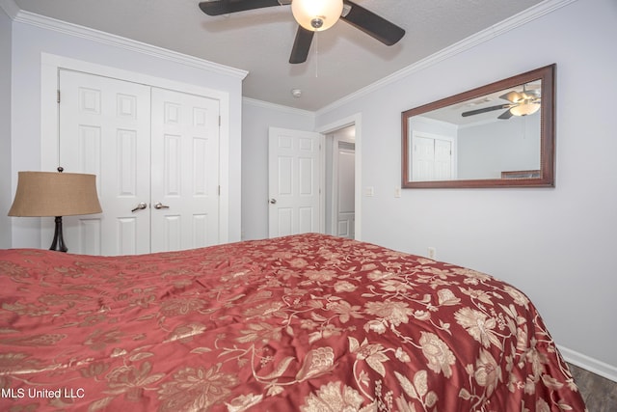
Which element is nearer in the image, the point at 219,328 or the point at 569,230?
the point at 219,328

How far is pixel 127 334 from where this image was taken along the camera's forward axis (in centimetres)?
66

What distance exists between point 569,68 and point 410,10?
1.16 meters

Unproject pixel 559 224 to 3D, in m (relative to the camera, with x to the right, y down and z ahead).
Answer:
(1.77, 0.13, 1.81)

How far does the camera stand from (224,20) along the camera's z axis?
2084mm

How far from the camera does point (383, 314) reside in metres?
0.77

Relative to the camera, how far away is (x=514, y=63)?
6.68 ft

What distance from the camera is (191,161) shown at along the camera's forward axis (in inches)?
108

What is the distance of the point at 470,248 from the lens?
2.32 metres

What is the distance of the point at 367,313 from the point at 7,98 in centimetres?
295

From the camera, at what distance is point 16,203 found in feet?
5.36

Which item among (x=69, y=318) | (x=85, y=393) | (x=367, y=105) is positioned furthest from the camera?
(x=367, y=105)

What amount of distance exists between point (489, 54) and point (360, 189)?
1.87 metres

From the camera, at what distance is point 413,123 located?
9.23ft

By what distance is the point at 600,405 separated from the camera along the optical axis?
1.38 meters

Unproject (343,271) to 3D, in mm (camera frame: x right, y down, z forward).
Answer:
(162, 302, 1189)

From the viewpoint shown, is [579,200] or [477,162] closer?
[579,200]

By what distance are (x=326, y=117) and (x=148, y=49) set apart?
2.47m

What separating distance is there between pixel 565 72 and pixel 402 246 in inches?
75.9

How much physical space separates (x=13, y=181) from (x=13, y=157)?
19 centimetres

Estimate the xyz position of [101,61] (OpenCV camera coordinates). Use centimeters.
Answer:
(-186, -130, 232)

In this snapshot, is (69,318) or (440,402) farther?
(69,318)

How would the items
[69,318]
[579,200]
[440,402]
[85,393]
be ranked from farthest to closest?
[579,200], [69,318], [440,402], [85,393]
